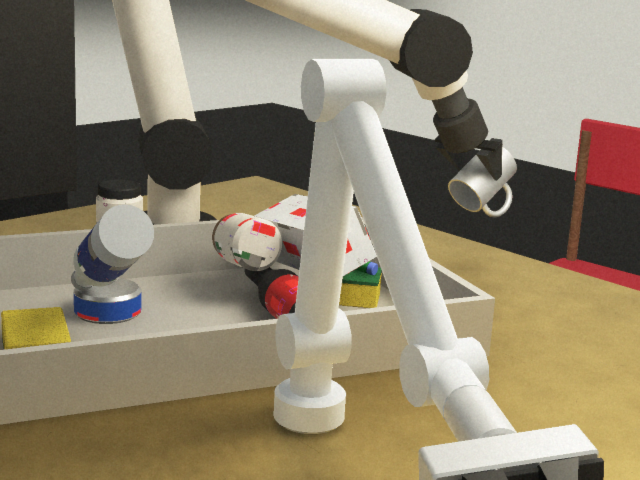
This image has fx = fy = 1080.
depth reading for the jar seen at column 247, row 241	139 cm.
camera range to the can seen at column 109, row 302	133 cm.
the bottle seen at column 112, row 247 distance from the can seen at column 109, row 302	21 cm.
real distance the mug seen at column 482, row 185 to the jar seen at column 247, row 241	51 cm.
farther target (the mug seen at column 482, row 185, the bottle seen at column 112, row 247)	The mug.
